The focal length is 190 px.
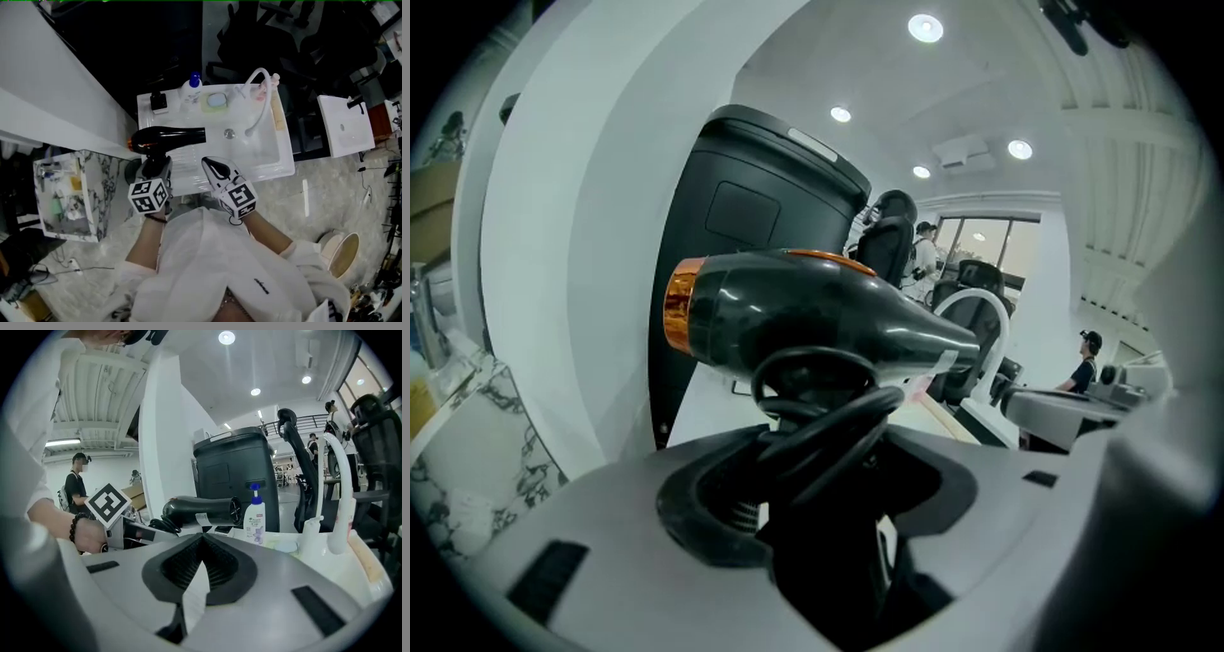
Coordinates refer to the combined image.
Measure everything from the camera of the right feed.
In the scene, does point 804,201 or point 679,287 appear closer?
point 679,287

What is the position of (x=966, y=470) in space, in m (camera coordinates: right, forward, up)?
(0.051, 0.046, -0.048)

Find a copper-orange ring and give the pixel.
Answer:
(676, 305)

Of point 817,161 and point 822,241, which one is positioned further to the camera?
point 822,241

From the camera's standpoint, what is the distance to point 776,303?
0.091m

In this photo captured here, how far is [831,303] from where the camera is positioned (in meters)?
0.095

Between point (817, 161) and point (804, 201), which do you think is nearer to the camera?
point (817, 161)

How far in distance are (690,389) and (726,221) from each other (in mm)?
372

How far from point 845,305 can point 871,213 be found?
0.851 metres

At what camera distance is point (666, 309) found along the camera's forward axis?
0.296 feet

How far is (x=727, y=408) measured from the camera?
0.943 feet

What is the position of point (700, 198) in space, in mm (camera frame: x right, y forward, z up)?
(-267, 353, 297)

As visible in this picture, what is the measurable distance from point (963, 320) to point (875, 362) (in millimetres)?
1178

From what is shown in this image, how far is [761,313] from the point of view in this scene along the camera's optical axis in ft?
0.298

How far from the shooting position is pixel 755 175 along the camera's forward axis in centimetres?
37.7

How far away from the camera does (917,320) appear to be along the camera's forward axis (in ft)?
0.370

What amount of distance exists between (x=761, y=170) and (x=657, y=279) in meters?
0.365

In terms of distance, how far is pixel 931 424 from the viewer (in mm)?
488
